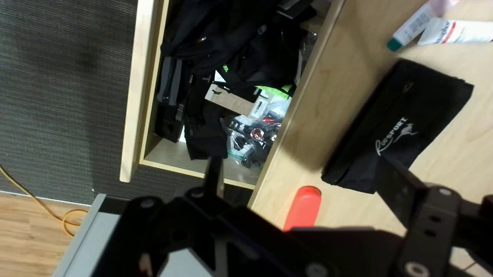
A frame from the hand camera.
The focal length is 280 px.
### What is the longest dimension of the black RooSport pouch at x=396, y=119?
Looks like 164 millimeters.

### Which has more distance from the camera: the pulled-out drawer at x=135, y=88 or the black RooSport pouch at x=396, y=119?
the pulled-out drawer

